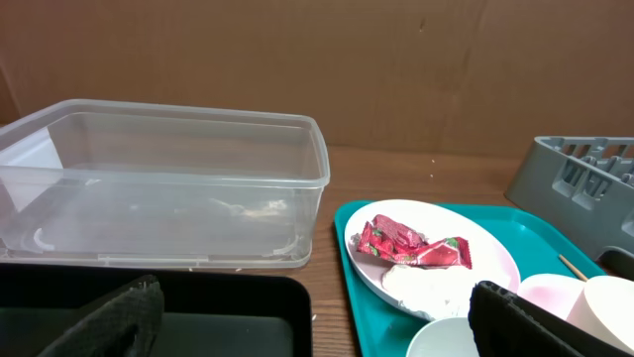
**Judged from the camera's view, is the sentence 'the red crinkled snack wrapper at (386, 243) is not on the gripper's right' true or false?**
False.

**If the gripper closed right now aiming at the red crinkled snack wrapper, on which side of the red crinkled snack wrapper, from the camera's view, would the gripper close, left or right?**
Left.

